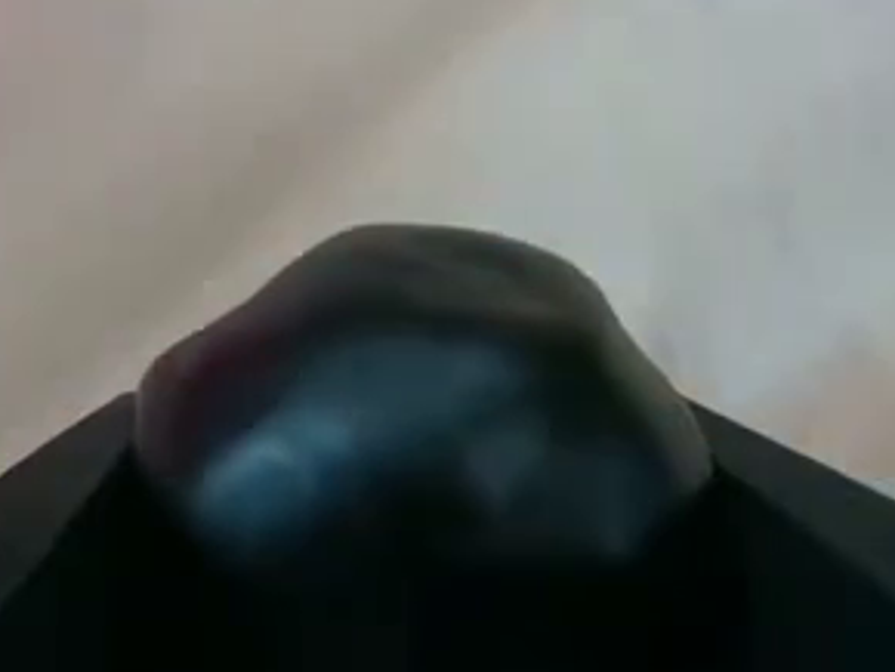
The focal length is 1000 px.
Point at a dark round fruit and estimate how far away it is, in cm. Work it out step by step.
Location: (421, 448)
Edges: (158, 513), (686, 513)
Size in pixels = 686 - 158 = 528 px
True size ≈ 4.4 cm
Distance = focal length × true size / size in pixels = 1000 × 4.4 / 528 = 8.3 cm
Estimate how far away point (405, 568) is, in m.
0.078
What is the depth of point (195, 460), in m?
0.083
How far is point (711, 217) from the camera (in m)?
0.200
